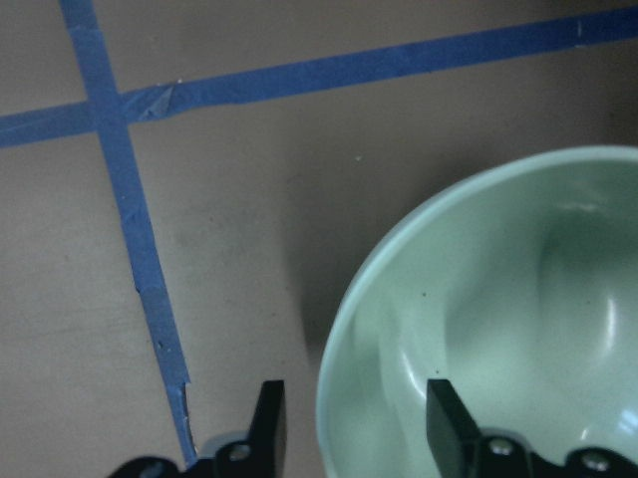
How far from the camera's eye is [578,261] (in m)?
0.161

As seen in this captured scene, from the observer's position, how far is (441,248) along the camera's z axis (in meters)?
0.157

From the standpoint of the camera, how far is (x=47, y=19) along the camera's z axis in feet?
0.478

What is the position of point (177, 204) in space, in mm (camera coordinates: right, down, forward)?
(-50, -12, 162)

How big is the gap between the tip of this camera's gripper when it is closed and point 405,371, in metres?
0.022

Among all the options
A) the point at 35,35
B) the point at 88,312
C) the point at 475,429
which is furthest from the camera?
the point at 88,312

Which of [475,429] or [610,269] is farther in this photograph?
[610,269]

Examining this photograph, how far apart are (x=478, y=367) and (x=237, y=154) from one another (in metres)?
0.118

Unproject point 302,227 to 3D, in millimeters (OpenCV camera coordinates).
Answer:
(-7, -4, 165)

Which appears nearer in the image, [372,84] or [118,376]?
[372,84]

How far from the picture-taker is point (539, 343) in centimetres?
17.2

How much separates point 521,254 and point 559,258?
0.043ft

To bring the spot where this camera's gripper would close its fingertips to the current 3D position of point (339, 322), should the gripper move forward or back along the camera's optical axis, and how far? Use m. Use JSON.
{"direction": "back", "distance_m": 0.030}

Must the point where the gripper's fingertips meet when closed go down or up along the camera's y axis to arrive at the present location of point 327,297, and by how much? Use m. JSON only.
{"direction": "up", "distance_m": 0.036}

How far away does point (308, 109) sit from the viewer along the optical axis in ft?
0.511

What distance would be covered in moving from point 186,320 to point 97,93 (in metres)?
0.084

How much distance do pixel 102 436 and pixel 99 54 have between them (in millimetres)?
142

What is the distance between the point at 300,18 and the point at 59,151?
0.092 metres

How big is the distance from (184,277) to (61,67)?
80 millimetres

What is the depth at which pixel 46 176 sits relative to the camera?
6.19 inches

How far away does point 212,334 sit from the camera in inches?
6.83

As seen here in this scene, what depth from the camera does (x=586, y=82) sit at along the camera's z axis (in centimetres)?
15.8

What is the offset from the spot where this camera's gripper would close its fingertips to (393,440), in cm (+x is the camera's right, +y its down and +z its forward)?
(1.3, 1.0, -0.4)

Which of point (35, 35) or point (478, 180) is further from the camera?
point (35, 35)

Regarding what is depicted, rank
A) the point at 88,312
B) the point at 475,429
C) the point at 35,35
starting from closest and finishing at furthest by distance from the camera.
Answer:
the point at 475,429
the point at 35,35
the point at 88,312

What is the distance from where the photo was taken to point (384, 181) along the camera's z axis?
16.3 cm

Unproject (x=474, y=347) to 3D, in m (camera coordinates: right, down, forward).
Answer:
(0.057, 0.040, 0.172)
